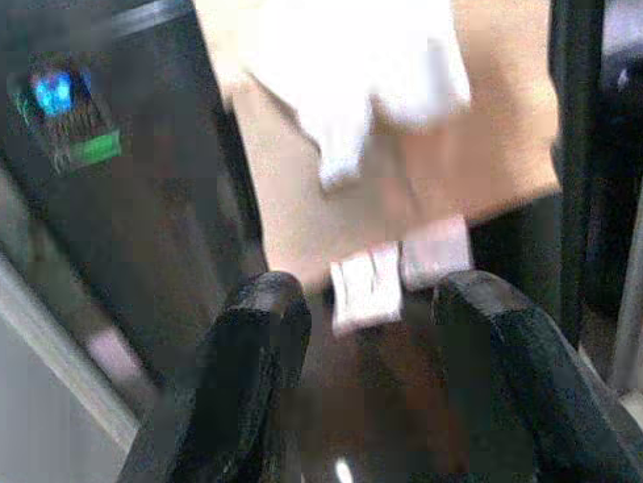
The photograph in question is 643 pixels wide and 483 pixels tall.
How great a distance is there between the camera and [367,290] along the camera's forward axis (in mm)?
505

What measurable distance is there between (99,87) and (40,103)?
0.040 meters

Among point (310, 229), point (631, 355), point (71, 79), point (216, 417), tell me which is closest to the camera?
point (216, 417)

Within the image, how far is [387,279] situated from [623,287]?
0.469 meters

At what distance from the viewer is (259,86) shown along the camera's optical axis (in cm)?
38.2

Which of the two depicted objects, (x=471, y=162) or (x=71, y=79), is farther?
(x=471, y=162)

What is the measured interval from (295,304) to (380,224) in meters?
0.394

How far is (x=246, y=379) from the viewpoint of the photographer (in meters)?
0.066

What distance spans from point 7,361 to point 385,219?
0.318 m

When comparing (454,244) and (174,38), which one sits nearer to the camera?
(174,38)

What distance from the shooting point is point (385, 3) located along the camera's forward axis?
0.383m

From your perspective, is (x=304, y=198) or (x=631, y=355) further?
(x=631, y=355)

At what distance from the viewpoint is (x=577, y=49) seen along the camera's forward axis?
0.516 m

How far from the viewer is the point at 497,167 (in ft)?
1.686

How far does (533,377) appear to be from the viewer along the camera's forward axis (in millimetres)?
64

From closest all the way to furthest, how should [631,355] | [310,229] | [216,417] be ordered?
[216,417], [310,229], [631,355]

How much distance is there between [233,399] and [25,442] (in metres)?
0.373

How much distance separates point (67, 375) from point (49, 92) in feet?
0.759

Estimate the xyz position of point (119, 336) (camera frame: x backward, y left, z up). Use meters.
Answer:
(-0.472, 0.179, -0.084)

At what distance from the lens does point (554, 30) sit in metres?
0.488

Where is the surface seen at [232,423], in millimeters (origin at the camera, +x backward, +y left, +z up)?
(-61, 10, -21)

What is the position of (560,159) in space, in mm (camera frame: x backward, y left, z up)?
(-589, -266, 90)

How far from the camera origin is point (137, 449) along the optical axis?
0.207 ft
